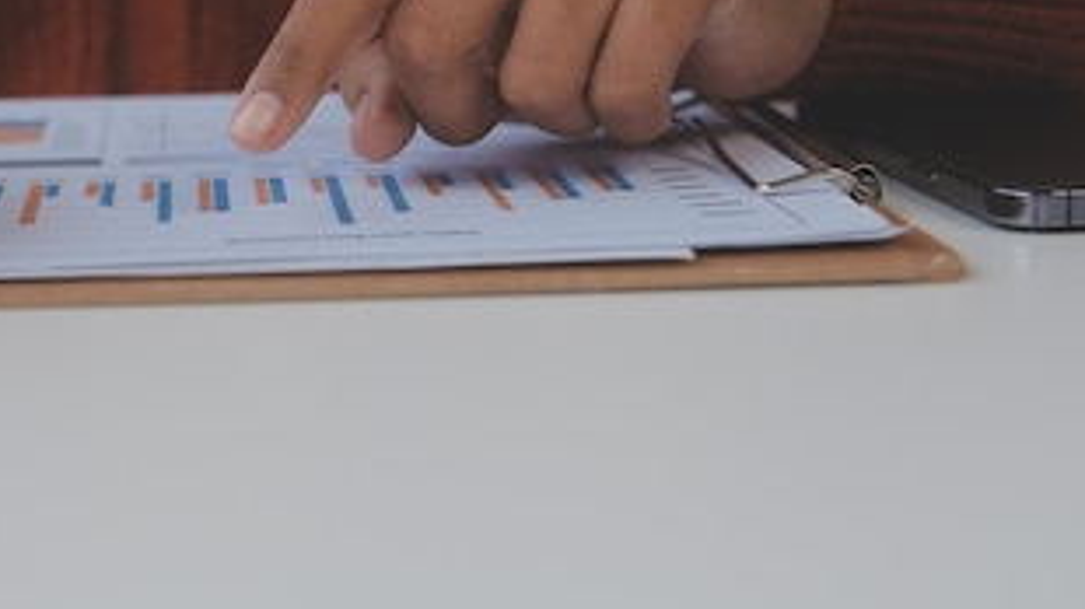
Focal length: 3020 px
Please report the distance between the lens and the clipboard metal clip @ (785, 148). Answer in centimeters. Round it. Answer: 61
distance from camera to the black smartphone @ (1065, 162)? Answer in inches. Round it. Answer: 23
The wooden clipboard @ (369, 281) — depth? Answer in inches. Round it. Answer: 21
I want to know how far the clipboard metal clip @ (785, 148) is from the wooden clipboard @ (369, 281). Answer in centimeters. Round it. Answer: 12
